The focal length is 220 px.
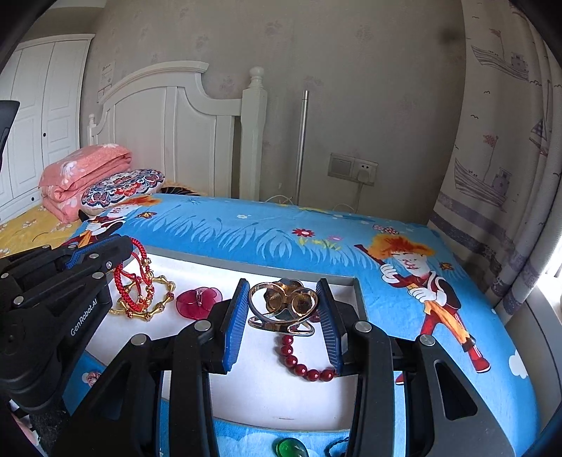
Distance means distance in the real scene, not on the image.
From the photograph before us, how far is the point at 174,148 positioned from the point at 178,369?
1.04 meters

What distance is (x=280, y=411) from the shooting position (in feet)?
0.41

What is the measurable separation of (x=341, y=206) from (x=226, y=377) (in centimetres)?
73.8

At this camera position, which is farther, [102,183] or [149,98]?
[149,98]

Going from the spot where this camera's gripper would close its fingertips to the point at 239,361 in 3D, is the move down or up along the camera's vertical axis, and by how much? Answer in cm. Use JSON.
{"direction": "down", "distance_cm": 7.8}

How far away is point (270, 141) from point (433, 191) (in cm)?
65.2

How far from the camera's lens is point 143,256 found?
0.528ft

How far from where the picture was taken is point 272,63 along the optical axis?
2.095 ft

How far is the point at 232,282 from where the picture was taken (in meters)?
0.25

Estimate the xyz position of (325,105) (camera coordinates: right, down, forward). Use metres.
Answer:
(0.150, -0.449, 0.663)

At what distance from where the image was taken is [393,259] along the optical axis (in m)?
0.34

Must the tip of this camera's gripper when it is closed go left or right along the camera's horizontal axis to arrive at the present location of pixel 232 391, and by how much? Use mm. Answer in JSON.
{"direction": "left", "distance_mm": 42}

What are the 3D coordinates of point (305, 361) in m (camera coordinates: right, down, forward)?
(0.020, 0.116, 0.170)

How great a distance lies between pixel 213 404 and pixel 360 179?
75.6 centimetres

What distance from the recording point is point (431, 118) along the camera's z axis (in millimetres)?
551

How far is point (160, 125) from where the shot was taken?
33.22 inches

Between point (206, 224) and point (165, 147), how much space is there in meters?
0.77

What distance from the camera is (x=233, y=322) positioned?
3.26 inches

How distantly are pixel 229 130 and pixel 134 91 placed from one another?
732 millimetres

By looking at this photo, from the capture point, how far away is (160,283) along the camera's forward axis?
0.23m

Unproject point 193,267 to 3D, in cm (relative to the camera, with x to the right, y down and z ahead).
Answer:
(-11.1, 4.4, 25.2)

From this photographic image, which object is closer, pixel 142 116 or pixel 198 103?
pixel 198 103

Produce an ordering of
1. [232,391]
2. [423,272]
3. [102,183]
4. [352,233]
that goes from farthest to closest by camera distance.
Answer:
1. [102,183]
2. [352,233]
3. [423,272]
4. [232,391]

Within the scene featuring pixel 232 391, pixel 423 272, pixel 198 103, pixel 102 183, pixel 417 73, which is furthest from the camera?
pixel 198 103

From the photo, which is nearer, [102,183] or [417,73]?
[417,73]

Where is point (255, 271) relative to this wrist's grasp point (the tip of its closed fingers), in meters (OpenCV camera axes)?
(-0.033, 0.009, 0.120)

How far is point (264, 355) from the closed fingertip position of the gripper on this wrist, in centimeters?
8.9
